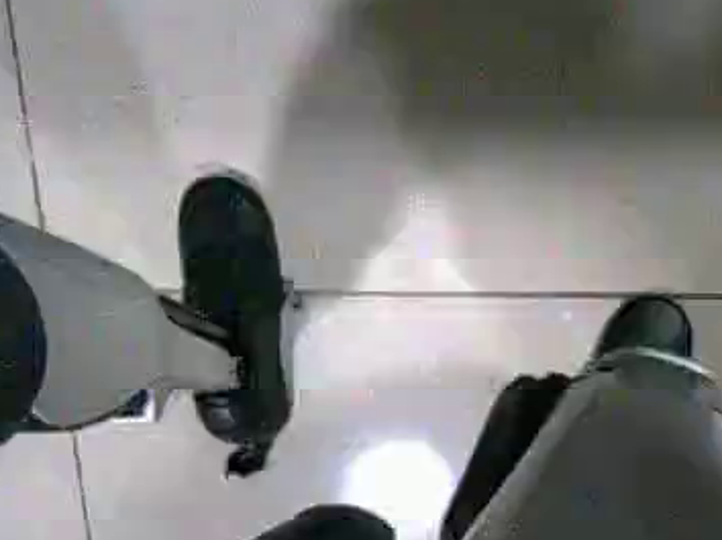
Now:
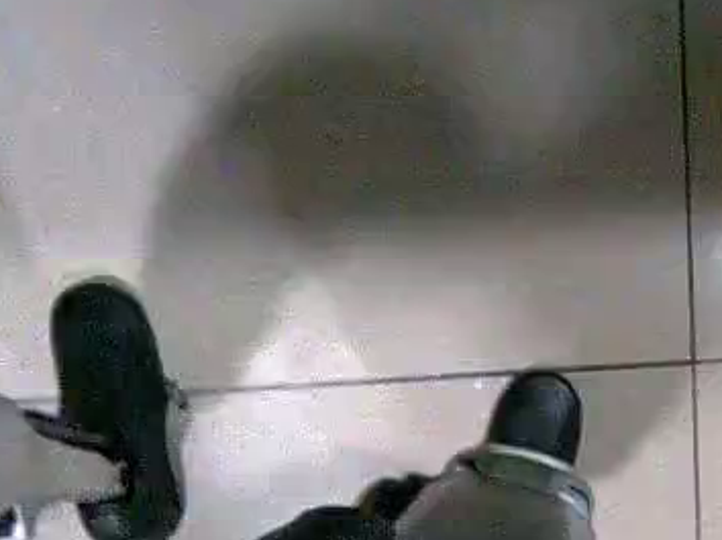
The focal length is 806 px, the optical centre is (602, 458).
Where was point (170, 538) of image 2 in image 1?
[275, 437]
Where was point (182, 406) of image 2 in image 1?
[297, 306]
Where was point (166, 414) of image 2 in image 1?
[281, 313]
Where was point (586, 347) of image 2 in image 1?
[702, 275]
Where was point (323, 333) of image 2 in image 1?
[439, 242]
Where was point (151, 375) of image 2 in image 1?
[269, 273]
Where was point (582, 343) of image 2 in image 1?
[698, 270]
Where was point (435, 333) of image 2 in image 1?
[551, 249]
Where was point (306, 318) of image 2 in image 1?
[424, 227]
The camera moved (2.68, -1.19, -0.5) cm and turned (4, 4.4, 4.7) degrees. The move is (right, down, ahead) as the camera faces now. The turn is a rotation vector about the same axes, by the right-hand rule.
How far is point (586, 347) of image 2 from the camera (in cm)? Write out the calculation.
In image 1: (702, 275)
Lens distortion: small
Corrected for the turn = (702, 275) rotated by (-4, -4.4, -4.7) degrees = (626, 329)
Parallax in x = 626 - 586 = 40 px
Pixels from centre = 626 - 602 = 24 px
Depth = (focal length × move right - pixels from centre × move ahead) / parallax = (806 × 2.68 - 24 × (-0.5)) / 40 = (2160.08 - (-12)) / 40 = 2172.08 / 40 = 54.3 cm
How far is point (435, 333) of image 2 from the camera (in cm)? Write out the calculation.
In image 1: (551, 249)
Lens distortion: small
Corrected for the turn = (551, 249) rotated by (-4, -4.4, -4.7) degrees = (475, 314)
Parallax in x = 475 - 435 = 40 px
Pixels from centre = 475 - 602 = -127 px
Depth = (focal length × move right - pixels from centre × move ahead) / parallax = (806 × 2.68 - (-127) × (-0.5)) / 40 = (2160.08 - 63.5) / 40 = 2096.58 / 40 = 52.4 cm
